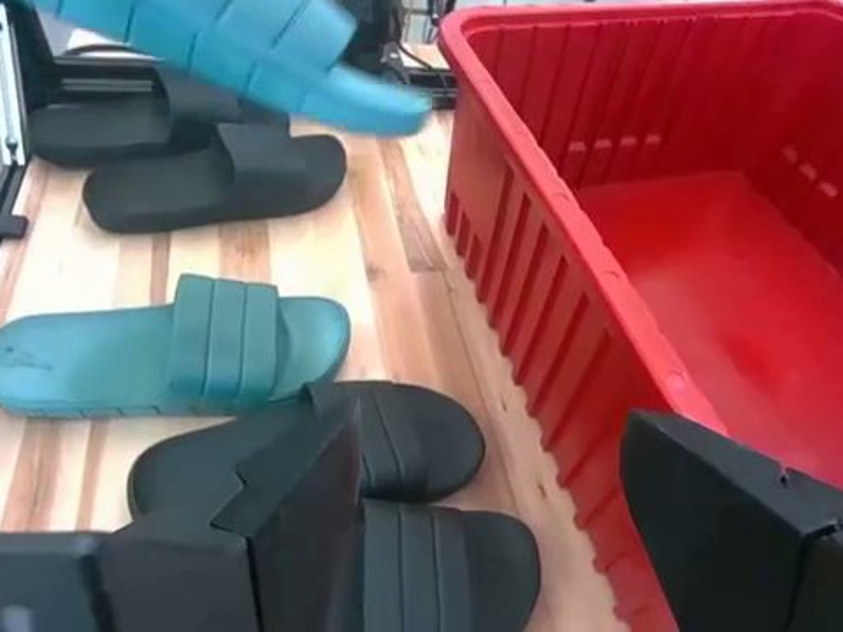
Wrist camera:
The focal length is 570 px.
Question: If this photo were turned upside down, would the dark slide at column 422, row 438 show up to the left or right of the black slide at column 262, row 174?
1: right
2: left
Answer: 2: left

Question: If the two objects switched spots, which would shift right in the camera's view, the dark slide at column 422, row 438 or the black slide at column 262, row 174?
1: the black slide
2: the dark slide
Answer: 1: the black slide

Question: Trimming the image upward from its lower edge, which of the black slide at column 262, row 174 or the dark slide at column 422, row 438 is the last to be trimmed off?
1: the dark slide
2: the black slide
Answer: 2: the black slide

